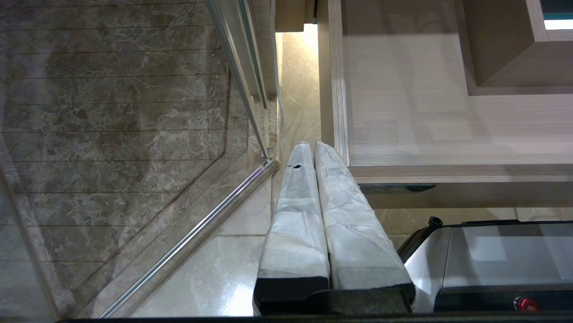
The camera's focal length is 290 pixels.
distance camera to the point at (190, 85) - 58.8 cm.
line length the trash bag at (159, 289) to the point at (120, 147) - Not found.
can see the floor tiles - Yep.
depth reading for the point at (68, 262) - 49.8 cm.
